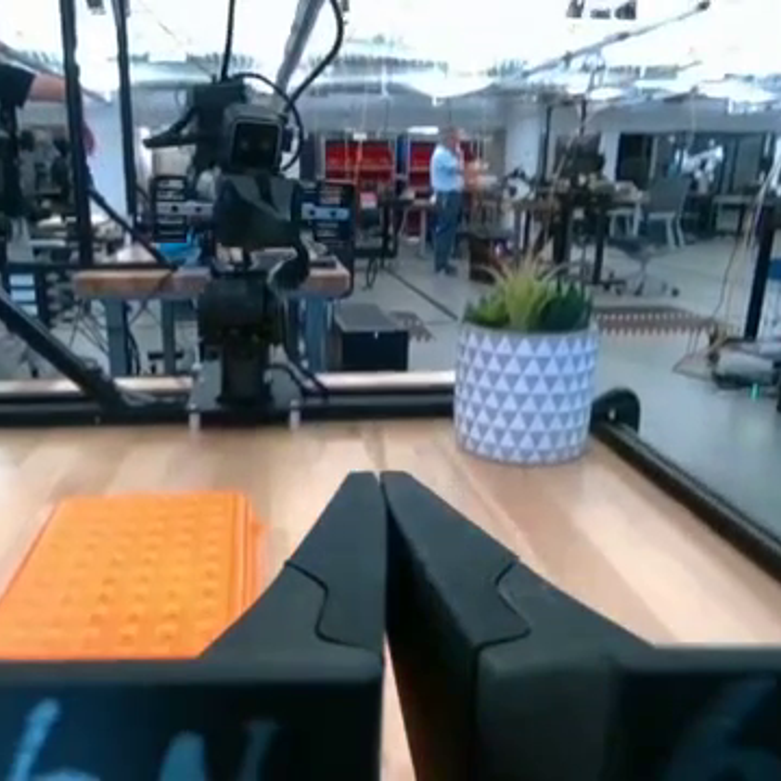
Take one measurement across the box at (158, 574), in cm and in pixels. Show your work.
Real span ≈ 13.1 cm
Edge pixels: (14, 574), (261, 574)
Apparent span = 261 − 14 = 247 px
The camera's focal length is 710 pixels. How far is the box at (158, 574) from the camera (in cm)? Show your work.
Distance from the camera = focal length × real span / apparent span = 710 × 13.1 / 247 = 37.7 cm
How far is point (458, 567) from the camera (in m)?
0.07
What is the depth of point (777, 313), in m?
4.34
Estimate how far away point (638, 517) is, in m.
0.55
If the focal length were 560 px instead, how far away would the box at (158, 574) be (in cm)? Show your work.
Distance from the camera = focal length × real span / apparent span = 560 × 13.1 / 247 = 29.7 cm
